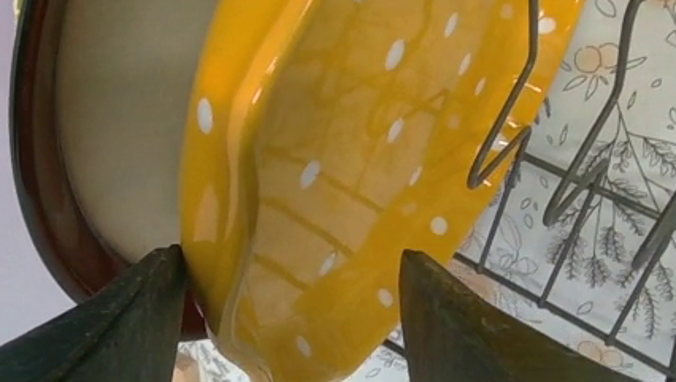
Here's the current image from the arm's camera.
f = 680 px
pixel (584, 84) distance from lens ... 27.4 cm.
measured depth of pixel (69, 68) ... 13.9 cm.
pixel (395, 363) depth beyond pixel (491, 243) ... 7.2 cm.
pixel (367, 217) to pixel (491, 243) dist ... 13.7 cm.
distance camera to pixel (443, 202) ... 24.4 cm.
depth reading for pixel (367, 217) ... 20.6 cm.
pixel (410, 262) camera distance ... 13.4 cm.
